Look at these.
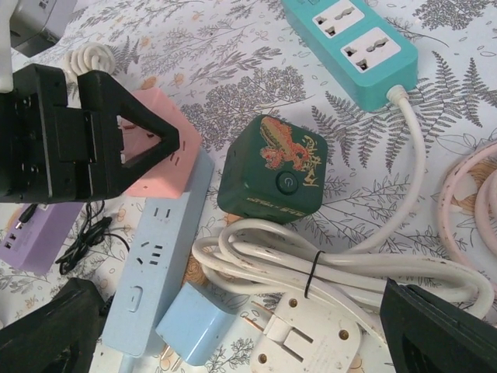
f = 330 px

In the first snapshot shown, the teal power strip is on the right.
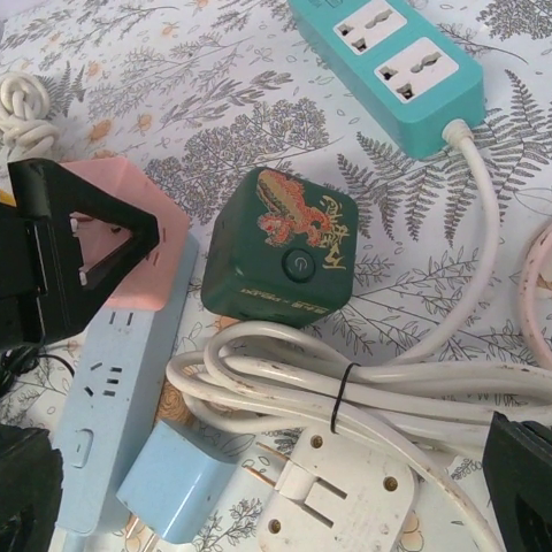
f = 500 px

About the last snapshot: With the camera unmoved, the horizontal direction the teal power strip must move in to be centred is left.
